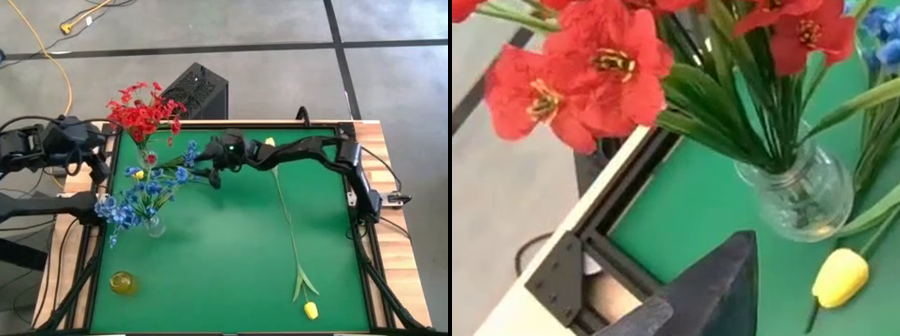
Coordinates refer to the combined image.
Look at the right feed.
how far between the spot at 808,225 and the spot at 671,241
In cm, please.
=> 13.7
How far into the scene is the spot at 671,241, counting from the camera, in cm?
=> 44.3
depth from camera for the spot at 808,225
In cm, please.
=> 34.9
